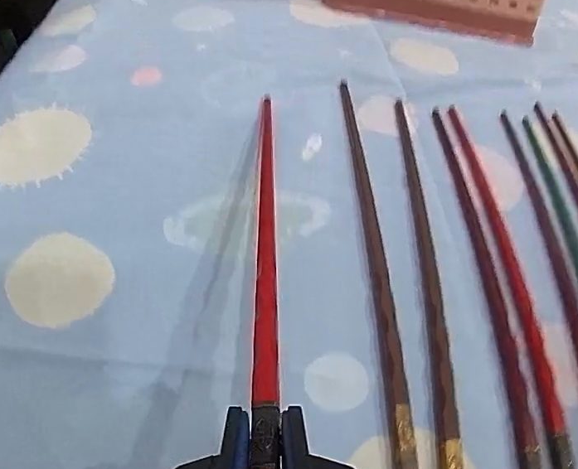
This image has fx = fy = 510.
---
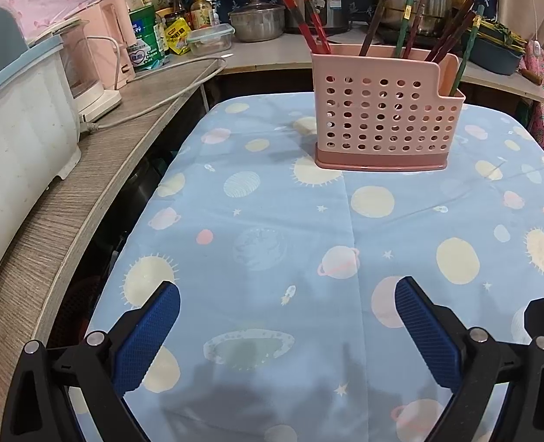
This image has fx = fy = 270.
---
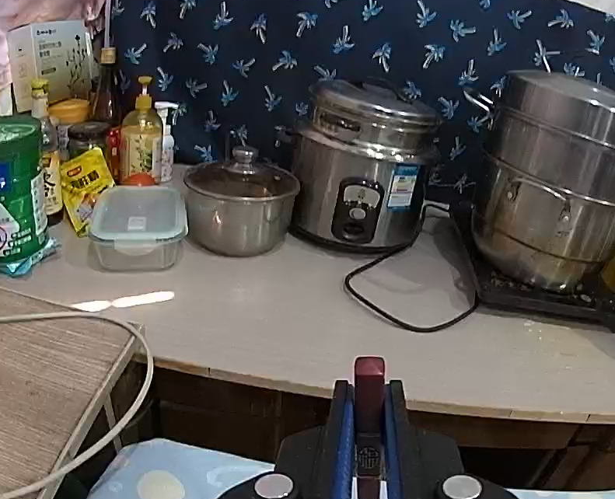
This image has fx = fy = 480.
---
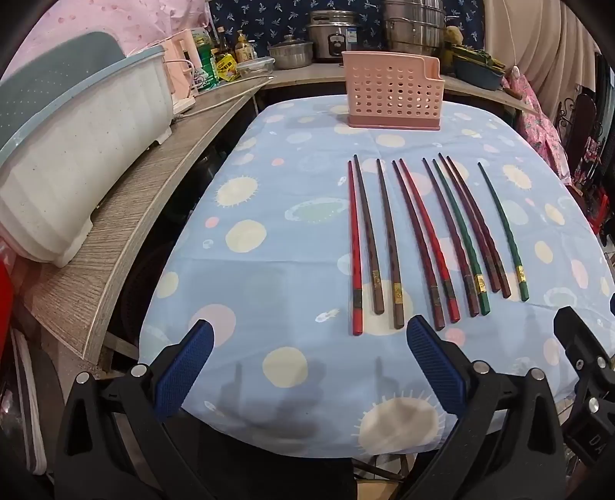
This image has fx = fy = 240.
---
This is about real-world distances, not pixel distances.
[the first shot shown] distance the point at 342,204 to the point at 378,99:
9.3 cm
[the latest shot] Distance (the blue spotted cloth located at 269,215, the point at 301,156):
13.0 cm
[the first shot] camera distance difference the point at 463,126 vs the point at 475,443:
11.7 cm
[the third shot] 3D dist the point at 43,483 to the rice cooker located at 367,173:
59.8 cm
